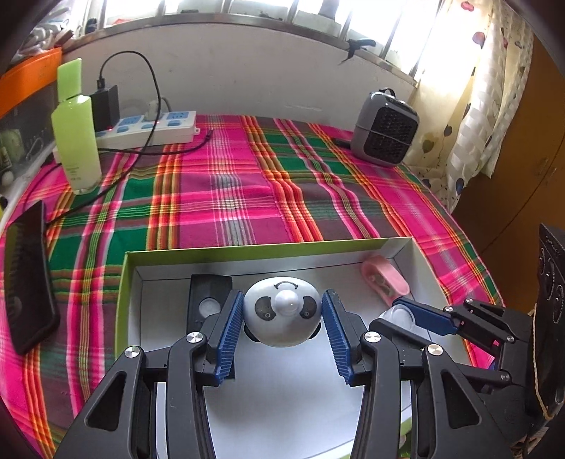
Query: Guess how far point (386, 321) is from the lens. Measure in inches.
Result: 5.2 inches.
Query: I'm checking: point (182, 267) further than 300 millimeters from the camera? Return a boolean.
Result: False
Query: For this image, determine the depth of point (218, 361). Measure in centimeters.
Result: 6.9 centimeters.
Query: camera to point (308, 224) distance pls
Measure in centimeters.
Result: 21.4 centimeters.
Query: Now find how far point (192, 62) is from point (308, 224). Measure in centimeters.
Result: 41.7 centimeters.
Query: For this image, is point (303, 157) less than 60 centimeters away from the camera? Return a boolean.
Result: True
